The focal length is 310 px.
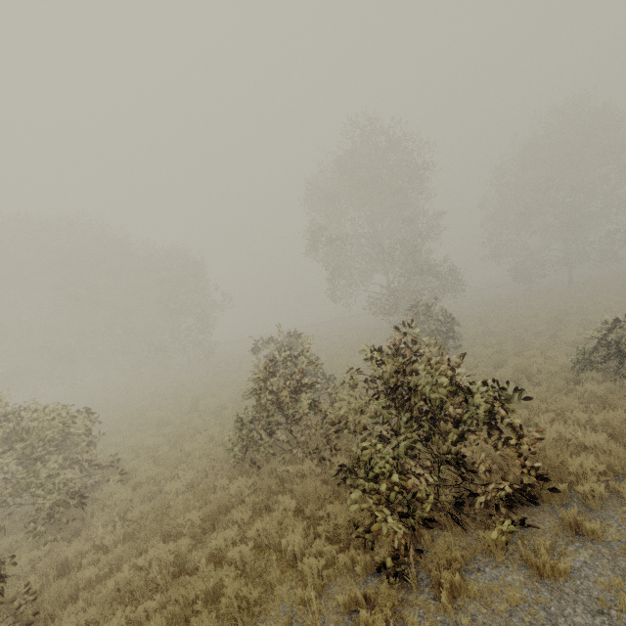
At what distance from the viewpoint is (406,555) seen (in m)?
5.01

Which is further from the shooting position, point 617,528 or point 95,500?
point 95,500

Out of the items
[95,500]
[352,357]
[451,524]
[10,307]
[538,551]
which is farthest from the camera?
[10,307]

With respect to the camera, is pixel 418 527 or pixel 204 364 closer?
pixel 418 527

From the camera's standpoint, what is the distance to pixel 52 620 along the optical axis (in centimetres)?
565

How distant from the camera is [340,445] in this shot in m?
8.79

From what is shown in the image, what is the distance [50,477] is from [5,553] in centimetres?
158

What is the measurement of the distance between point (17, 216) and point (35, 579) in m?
33.9

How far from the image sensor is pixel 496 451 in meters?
5.55

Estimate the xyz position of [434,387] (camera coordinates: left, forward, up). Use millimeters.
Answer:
(-1936, 4977, -1190)

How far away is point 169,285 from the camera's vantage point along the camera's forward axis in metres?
30.0

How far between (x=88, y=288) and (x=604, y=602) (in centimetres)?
3225

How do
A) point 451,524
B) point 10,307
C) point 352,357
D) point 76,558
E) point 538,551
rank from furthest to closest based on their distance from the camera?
point 10,307, point 352,357, point 76,558, point 451,524, point 538,551

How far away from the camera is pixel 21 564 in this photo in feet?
21.3

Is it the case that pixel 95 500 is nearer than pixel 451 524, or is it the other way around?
pixel 451 524

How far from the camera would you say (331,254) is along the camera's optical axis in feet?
87.9

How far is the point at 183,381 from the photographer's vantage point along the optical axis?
24031 millimetres

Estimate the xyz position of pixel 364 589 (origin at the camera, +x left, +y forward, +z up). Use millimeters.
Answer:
(-807, 4918, -4342)

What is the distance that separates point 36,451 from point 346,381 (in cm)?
820

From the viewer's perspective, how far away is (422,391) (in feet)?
16.7
